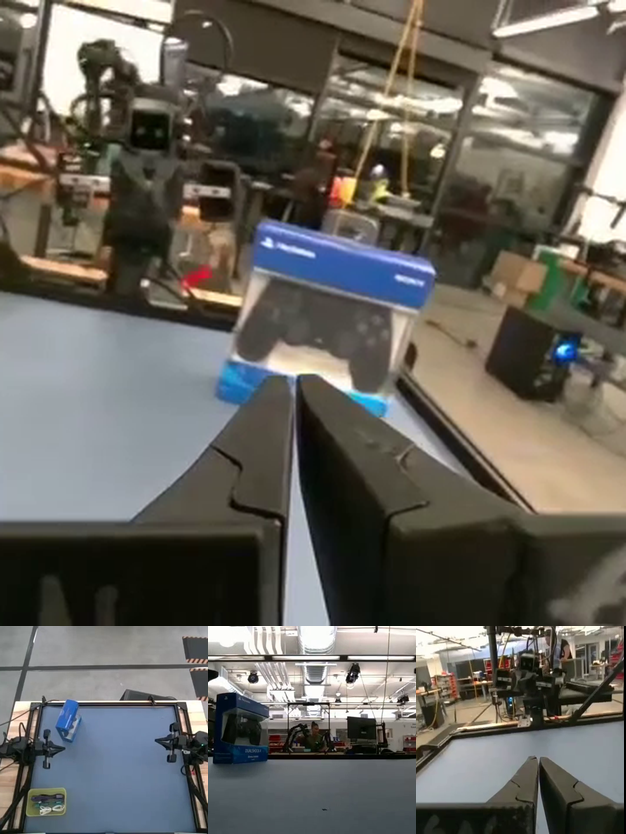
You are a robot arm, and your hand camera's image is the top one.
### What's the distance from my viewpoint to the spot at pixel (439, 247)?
About 5244mm from the camera.

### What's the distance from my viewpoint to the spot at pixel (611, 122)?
About 4901mm from the camera.

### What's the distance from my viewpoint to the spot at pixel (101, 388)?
About 521mm from the camera.

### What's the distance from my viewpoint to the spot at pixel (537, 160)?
About 5133mm from the camera.

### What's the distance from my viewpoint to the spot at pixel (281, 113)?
About 4494mm from the camera.

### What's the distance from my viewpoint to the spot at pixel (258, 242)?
About 526mm from the camera.

